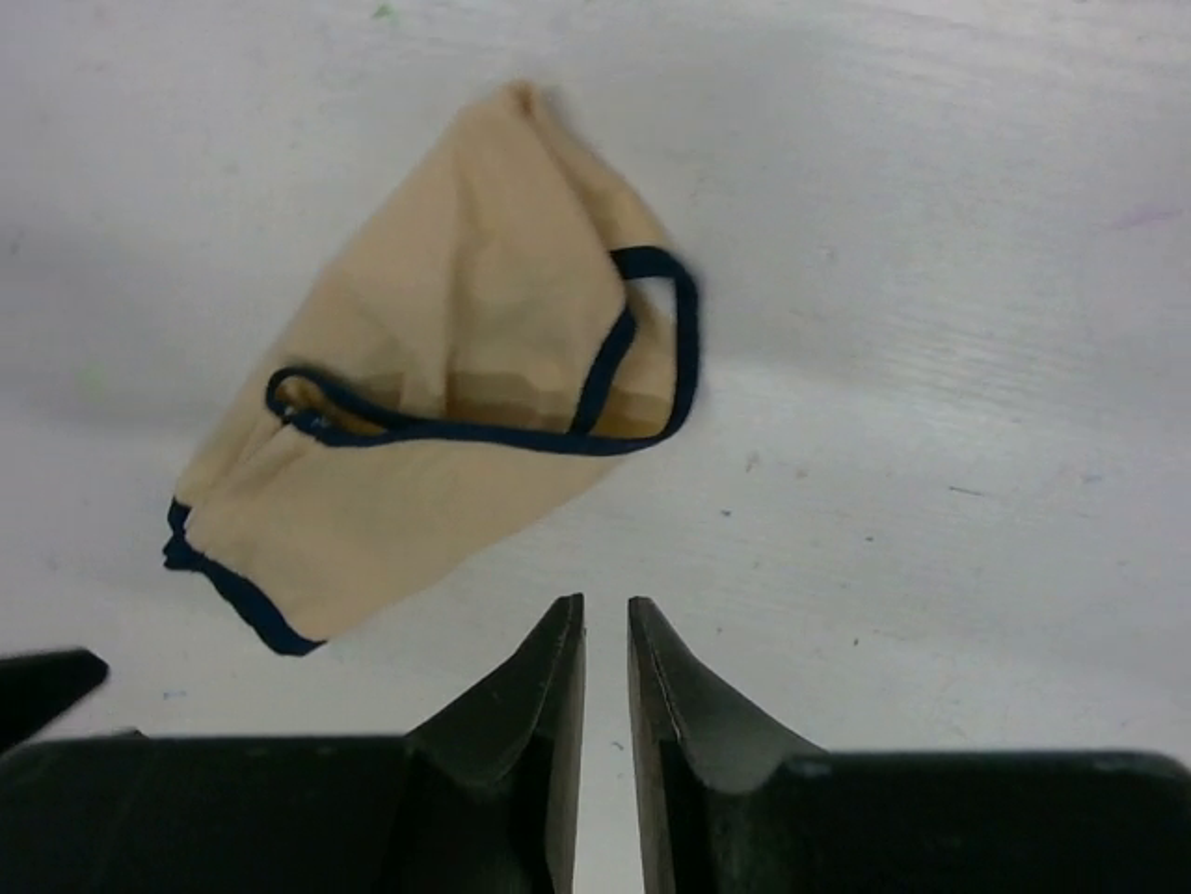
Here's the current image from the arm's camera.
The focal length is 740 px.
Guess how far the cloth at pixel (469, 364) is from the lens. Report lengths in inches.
9.0 in

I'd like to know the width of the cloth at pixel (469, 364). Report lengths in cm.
10.4 cm

